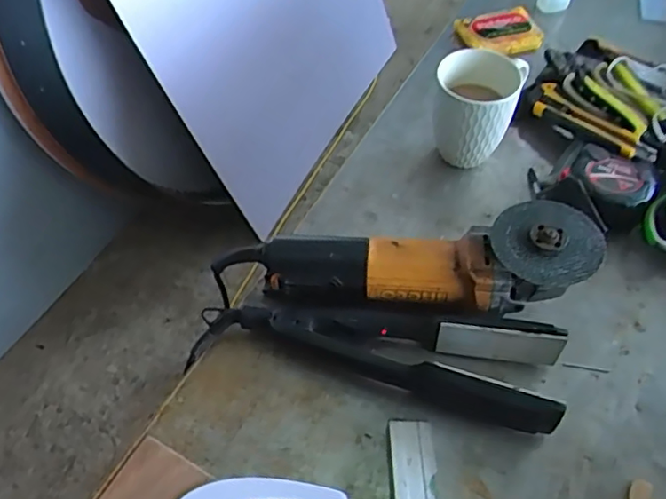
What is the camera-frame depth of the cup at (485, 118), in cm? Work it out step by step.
Edge pixels: (470, 48), (470, 168)
Actual size across the line of sight ≈ 12.9 cm
Apparent size = 168 - 48 = 120 px
Focal length ≈ 590 px
Distance from the camera = focal length * actual size / apparent size = 590 * 12.9 / 120 = 63.4 cm
